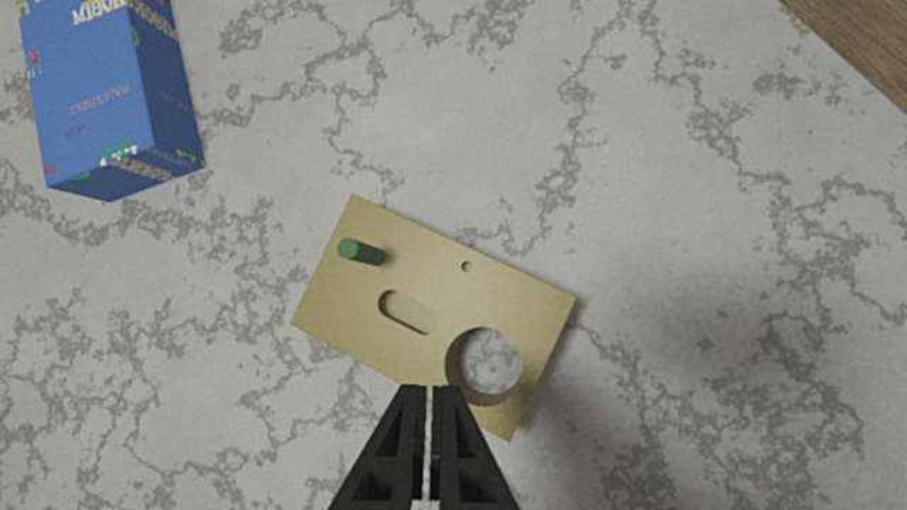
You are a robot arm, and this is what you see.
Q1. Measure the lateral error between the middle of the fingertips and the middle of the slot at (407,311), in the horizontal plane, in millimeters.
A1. 34 millimeters

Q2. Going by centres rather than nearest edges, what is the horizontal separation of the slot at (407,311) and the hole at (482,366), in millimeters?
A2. 37 millimeters

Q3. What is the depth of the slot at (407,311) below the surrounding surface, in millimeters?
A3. 10 millimeters

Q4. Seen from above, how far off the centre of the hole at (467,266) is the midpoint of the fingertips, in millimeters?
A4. 38 millimeters

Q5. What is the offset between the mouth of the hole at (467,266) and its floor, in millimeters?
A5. 6 millimeters

